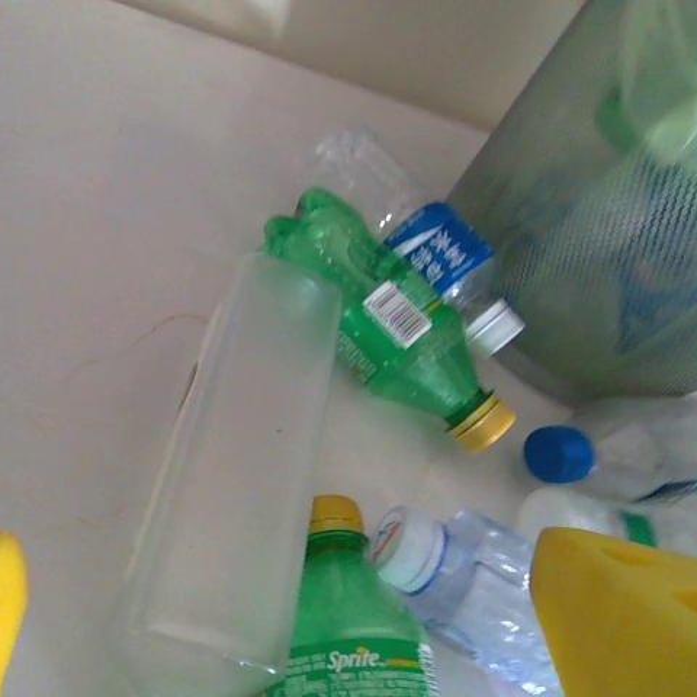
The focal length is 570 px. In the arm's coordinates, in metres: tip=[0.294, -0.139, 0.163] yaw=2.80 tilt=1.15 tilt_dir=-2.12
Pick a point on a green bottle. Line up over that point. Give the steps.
Green bottle: pixel (401, 337)
Where the gripper would land: (144, 654)
Error right in the image ≈ 0.102 m
Error up in the image ≈ 0.139 m
Image right, in the arm's axes = (cos(yaw), sin(yaw)) = (cos(2.80), sin(2.80)) = (-0.942, 0.335)
Image up, in the arm's axes = (-sin(yaw), cos(yaw)) = (-0.335, -0.942)
Move = error right · image right + error up · image up = 0.102 · (-0.942, 0.335) + 0.139 · (-0.335, -0.942) = (-0.143, -0.097) m
Goal = tip + move = (0.294, -0.139) + (-0.143, -0.097) = (0.151, -0.236) m
Length of the move = √((-0.143)² + (-0.097)²) = 0.173 m
Lined up to begin with (within 0.02 m)? 0.173 ≥ 0.02, so no
